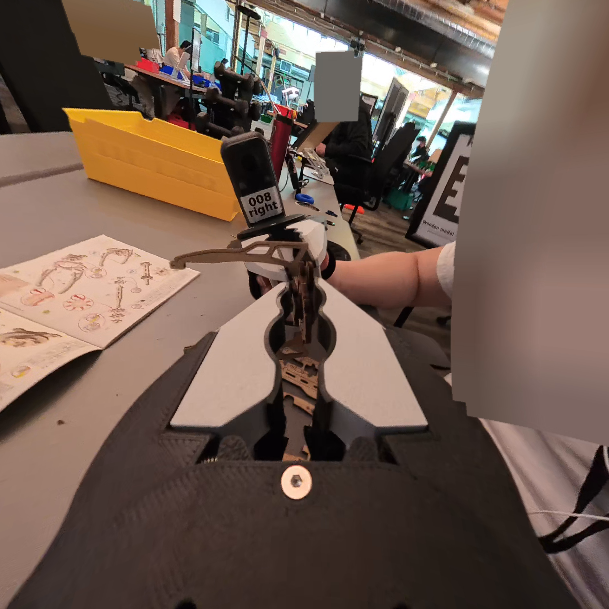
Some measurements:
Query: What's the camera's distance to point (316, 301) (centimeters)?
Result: 12.9 cm
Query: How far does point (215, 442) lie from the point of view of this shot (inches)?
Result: 2.5 in
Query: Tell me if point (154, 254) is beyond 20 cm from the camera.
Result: yes
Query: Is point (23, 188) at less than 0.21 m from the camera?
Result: no
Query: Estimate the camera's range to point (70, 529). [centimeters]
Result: 4.7 cm
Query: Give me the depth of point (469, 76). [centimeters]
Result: 481.7 cm
